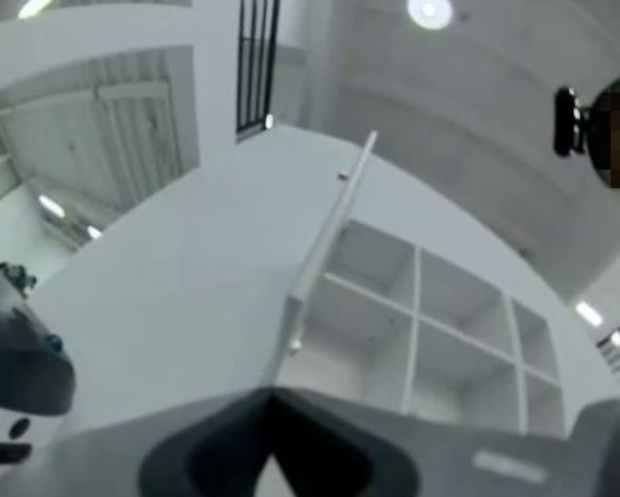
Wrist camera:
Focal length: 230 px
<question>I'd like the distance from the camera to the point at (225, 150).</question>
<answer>The estimated depth of the point at (225, 150) from the camera is 1.68 meters.</answer>
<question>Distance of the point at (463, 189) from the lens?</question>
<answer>The camera sees the point at (463, 189) at a depth of 4.34 meters.</answer>
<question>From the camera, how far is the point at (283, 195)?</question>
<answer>The camera sees the point at (283, 195) at a depth of 1.33 meters.</answer>
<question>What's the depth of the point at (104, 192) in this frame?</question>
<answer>Along the camera's viewing axis, the point at (104, 192) is 2.41 meters out.</answer>
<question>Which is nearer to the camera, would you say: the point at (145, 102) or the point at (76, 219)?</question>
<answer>Between the point at (145, 102) and the point at (76, 219), the one closer to the camera is the point at (145, 102).</answer>
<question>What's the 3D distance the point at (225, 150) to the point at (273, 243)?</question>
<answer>The point at (225, 150) and the point at (273, 243) sit about 1.11 meters from each other.</answer>
